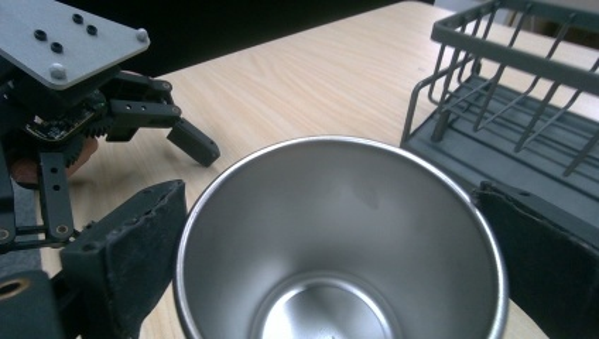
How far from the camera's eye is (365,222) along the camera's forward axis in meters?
0.101

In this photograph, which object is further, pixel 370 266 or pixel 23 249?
pixel 23 249

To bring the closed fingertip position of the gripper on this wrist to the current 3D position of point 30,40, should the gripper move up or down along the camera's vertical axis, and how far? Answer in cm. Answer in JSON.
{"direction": "up", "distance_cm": 6.4}

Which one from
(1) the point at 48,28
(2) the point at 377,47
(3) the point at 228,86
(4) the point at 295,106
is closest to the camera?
(1) the point at 48,28

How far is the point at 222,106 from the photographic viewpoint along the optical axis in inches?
12.52

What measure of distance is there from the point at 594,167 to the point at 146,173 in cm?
32.2

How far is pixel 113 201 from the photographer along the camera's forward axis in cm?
23.0

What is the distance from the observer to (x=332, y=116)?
29.7 cm

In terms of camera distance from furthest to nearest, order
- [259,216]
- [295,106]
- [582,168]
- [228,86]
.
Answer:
[228,86] → [295,106] → [582,168] → [259,216]

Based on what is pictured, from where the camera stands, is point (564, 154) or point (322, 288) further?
point (564, 154)

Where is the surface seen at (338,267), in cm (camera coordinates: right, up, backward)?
(1.4, -3.4, -10.8)

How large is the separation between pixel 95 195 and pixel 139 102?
3.27 inches

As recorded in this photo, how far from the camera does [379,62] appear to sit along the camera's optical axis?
377 millimetres

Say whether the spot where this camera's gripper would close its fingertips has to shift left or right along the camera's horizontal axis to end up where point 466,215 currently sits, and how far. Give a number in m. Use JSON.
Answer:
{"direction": "right", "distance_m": 0.036}

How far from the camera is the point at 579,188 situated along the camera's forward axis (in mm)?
191

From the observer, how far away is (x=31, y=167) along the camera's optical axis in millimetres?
169

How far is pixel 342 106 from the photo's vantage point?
31.0 cm

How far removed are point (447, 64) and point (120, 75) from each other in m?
0.349

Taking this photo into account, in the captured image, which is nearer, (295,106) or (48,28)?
(48,28)

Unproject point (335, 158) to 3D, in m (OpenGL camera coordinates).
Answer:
(0.012, 0.004, -0.097)

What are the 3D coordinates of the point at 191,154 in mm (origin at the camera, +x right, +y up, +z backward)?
(-85, 13, -245)

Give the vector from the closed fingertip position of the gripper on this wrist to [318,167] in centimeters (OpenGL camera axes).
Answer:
(-0.3, 0.9, 1.4)

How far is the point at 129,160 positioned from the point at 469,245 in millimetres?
265

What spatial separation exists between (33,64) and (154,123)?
0.335 ft

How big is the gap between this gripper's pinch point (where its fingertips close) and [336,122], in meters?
0.188

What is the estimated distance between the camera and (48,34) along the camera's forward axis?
135 millimetres

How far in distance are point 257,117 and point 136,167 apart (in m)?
0.117
